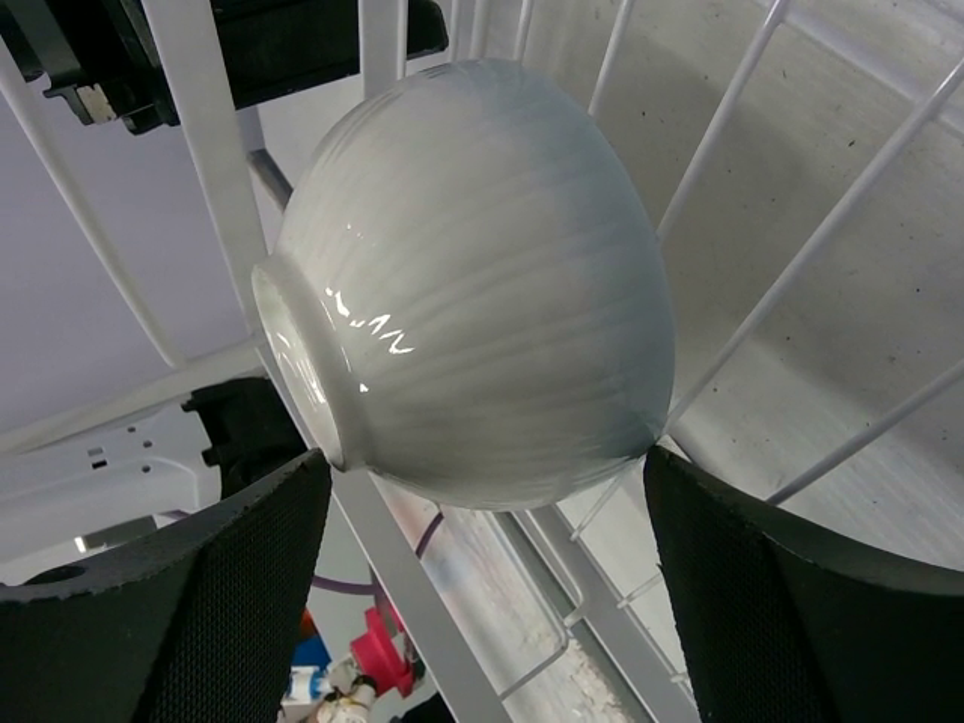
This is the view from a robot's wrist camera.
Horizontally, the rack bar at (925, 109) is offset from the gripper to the right.
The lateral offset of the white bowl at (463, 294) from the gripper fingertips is 0.4 cm left.
